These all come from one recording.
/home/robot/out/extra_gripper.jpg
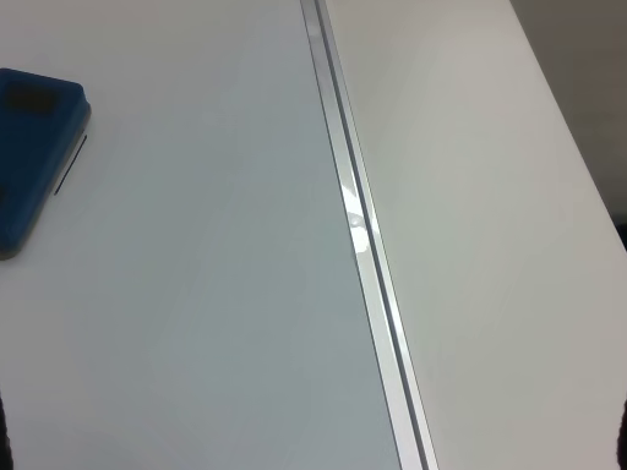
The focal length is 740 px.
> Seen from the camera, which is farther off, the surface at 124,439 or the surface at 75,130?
In this photo, of the surface at 124,439 and the surface at 75,130, the more distant one is the surface at 75,130.
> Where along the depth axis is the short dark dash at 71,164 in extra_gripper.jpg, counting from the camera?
The camera is separated from the short dark dash at 71,164 in extra_gripper.jpg by 458 mm.
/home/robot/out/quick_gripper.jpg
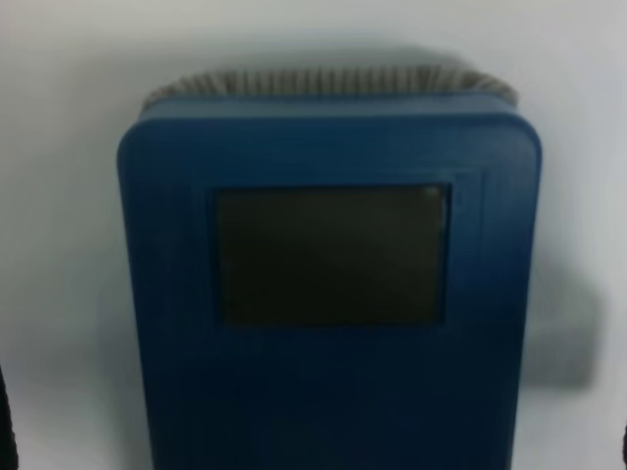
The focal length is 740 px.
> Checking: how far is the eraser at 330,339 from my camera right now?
Looking through the camera, the eraser at 330,339 is about 107 mm away.
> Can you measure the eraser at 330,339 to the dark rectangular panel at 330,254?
The eraser at 330,339 and the dark rectangular panel at 330,254 sit about 13 mm from each other.
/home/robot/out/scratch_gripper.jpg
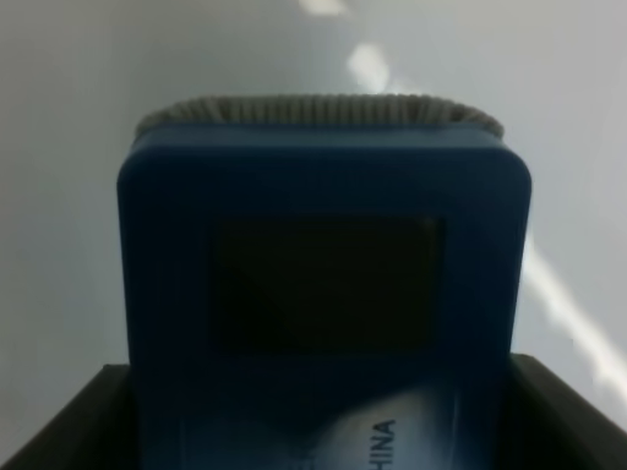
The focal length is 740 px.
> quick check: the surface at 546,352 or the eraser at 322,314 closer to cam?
The surface at 546,352 and the eraser at 322,314 differ in depth, and the closer of them is the eraser at 322,314.
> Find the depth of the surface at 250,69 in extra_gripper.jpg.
Relative to the camera, the surface at 250,69 in extra_gripper.jpg sits at a depth of 522 mm.
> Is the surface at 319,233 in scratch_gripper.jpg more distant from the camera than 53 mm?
Yep
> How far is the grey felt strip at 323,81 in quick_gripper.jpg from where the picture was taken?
The distance from the camera to the grey felt strip at 323,81 in quick_gripper.jpg is 118 mm.
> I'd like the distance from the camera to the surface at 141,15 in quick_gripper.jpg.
Relative to the camera, the surface at 141,15 in quick_gripper.jpg sits at a depth of 118 mm.
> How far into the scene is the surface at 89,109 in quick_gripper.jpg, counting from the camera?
The camera is separated from the surface at 89,109 in quick_gripper.jpg by 124 mm.
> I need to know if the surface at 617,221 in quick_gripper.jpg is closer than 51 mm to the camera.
Nope
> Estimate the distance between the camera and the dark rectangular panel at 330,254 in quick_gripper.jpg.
The range from the camera to the dark rectangular panel at 330,254 in quick_gripper.jpg is 103 mm.
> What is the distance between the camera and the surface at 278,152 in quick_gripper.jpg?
The surface at 278,152 in quick_gripper.jpg appears at a camera distance of 98 mm.
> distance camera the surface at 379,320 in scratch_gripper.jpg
From the lens, the surface at 379,320 in scratch_gripper.jpg is about 99 mm away.
